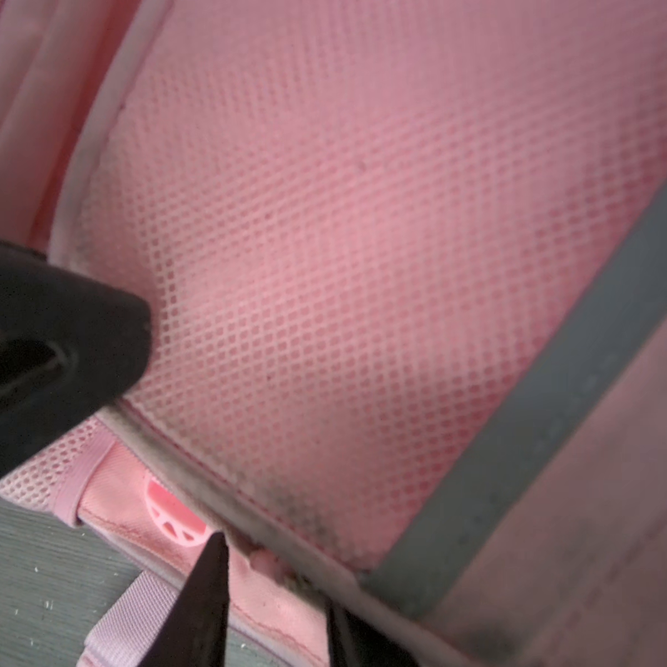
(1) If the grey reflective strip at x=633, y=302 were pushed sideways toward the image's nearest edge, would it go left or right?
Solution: right
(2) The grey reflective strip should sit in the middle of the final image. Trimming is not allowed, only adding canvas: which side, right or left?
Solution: right
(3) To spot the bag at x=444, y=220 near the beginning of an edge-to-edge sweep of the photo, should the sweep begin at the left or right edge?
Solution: right
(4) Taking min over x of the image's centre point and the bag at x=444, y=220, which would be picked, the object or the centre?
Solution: the centre
